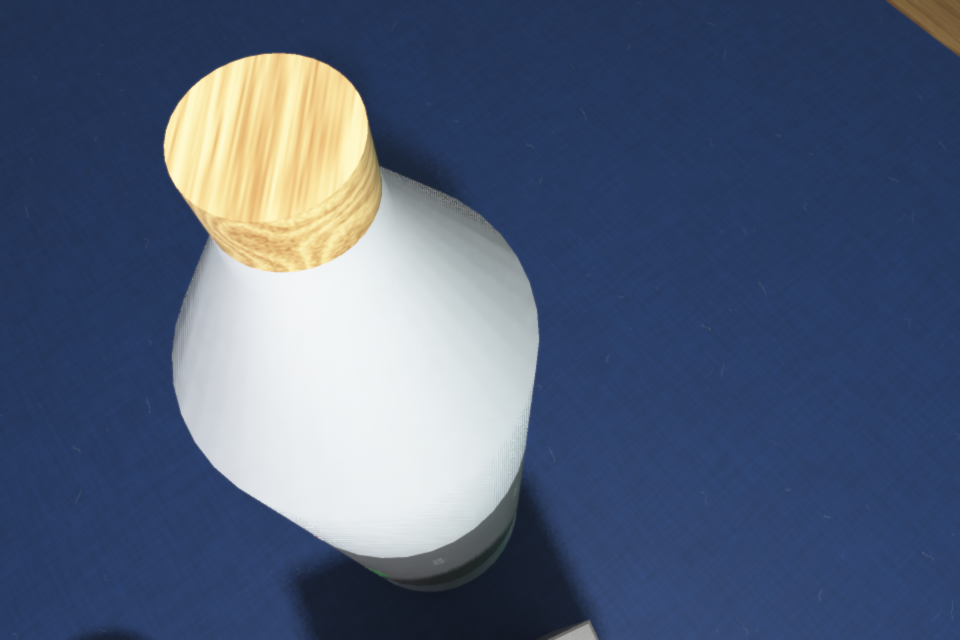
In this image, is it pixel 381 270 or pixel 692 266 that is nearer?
pixel 381 270

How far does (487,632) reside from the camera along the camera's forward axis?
37.6 cm

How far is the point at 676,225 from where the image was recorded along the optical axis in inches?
18.16

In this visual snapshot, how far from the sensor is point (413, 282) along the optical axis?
0.143 meters

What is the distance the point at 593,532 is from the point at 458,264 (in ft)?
0.893

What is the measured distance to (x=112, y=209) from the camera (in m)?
0.474

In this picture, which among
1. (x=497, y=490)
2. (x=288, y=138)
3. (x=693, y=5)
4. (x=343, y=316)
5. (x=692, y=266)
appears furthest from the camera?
(x=693, y=5)

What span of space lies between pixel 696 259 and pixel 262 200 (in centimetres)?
37.6

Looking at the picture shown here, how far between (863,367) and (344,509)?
350mm

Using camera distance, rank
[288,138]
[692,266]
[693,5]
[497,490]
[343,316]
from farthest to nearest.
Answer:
[693,5] > [692,266] > [497,490] > [343,316] > [288,138]

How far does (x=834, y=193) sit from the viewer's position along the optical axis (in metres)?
0.467

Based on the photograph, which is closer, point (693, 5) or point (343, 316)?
point (343, 316)

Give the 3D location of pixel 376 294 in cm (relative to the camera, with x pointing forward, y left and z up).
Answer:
(13.7, 1.8, 0.4)

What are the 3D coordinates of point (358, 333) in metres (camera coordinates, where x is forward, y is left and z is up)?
(0.139, 0.022, -0.002)

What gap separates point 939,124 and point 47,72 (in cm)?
57.5

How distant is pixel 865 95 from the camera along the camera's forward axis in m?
0.495

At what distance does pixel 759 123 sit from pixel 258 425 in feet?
1.390

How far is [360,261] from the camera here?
0.425ft

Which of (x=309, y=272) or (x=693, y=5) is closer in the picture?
(x=309, y=272)

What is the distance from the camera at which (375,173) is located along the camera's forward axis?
122 mm

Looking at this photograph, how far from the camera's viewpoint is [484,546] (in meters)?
0.302

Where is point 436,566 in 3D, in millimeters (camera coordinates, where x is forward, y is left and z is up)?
(282, 16, -89)
